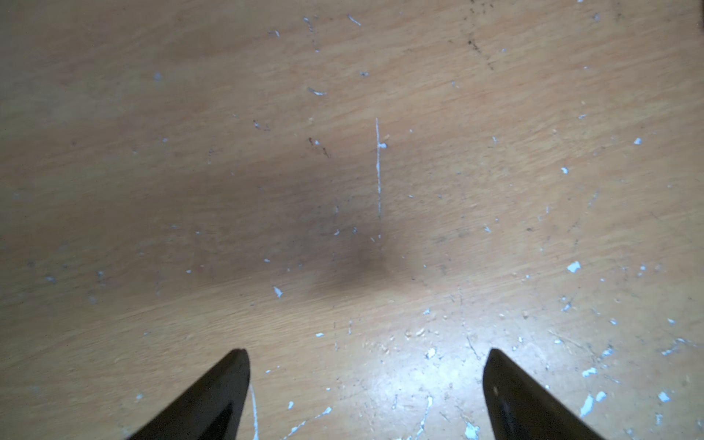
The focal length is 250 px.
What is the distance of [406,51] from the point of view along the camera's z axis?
0.531 feet

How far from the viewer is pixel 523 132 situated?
159mm

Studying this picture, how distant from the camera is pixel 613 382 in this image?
0.155 meters

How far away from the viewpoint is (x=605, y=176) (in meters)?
0.156

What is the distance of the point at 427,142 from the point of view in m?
0.161

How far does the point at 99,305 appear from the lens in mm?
168

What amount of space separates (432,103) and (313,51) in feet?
0.281

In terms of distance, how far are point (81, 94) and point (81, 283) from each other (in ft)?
0.403

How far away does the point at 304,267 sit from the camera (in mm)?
163

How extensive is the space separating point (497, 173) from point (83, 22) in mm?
299

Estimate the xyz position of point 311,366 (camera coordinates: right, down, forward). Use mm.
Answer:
(-29, 90, 162)

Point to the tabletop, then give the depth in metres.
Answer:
(343, 153), 0.163 metres

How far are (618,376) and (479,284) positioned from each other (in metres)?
0.101

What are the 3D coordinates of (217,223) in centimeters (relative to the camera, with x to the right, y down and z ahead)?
(-9.3, 0.3, 16.6)

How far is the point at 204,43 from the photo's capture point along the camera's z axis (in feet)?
0.550
